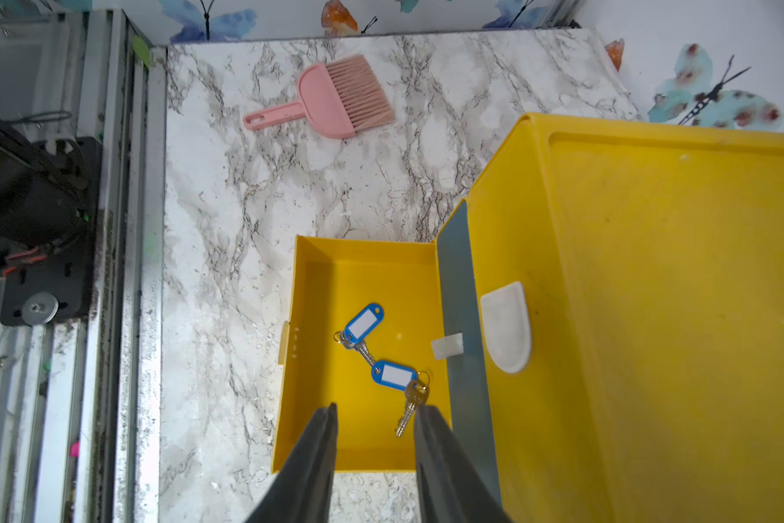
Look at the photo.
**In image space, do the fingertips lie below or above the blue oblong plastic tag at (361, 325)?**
Below.

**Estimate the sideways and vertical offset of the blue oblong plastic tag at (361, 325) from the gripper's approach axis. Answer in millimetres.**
Left: 9 mm, down: 111 mm.

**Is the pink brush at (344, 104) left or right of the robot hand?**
Left.

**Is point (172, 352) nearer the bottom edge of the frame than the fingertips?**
No.

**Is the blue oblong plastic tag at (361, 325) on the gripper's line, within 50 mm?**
No.

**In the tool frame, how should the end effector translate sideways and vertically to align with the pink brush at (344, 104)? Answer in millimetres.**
Left: 36 mm, up: 86 mm.

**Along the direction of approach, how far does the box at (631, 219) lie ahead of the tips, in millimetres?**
~58 mm.

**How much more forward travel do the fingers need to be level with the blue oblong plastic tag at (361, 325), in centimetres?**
~18.9 cm.

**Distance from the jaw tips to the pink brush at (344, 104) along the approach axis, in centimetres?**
~38.2 cm.

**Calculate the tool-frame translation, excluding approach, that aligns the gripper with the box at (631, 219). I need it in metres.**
Right: 0.112 m, up: 0.046 m.

